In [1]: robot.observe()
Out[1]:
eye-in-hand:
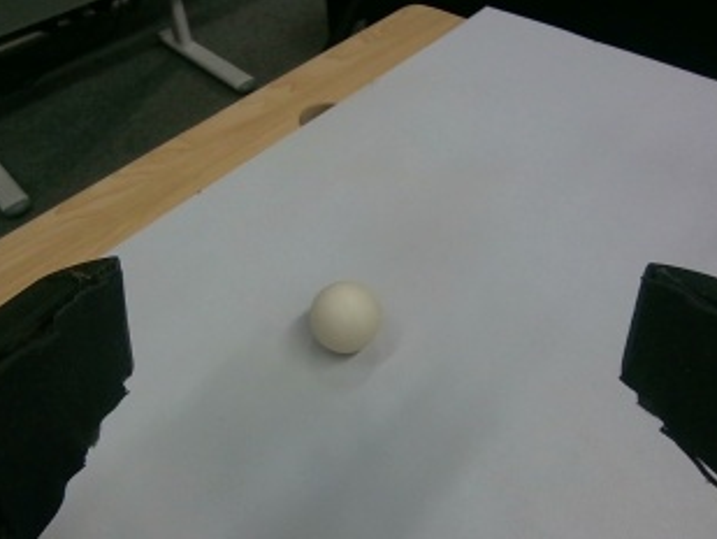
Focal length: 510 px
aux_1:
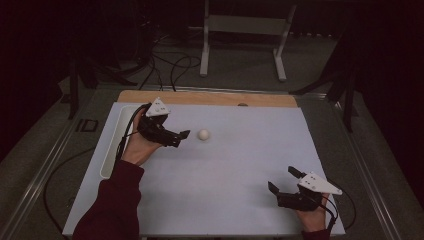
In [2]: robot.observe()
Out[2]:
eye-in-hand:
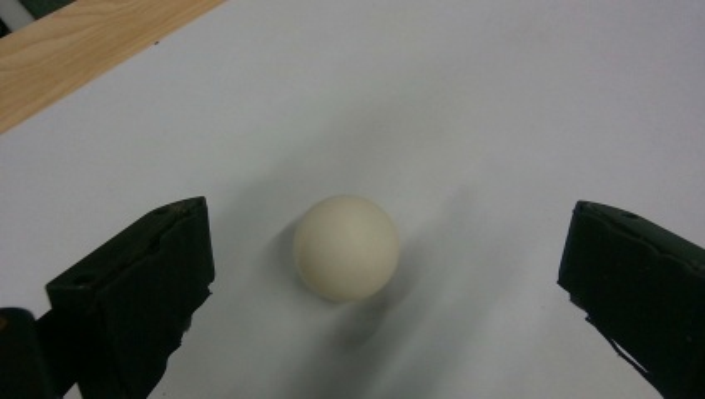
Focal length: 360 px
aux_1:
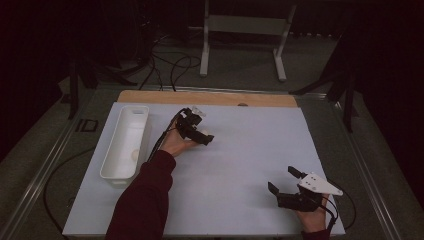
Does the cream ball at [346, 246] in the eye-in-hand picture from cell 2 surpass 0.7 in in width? Yes
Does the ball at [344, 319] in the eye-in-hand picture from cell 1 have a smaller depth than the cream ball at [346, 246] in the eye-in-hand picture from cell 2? No
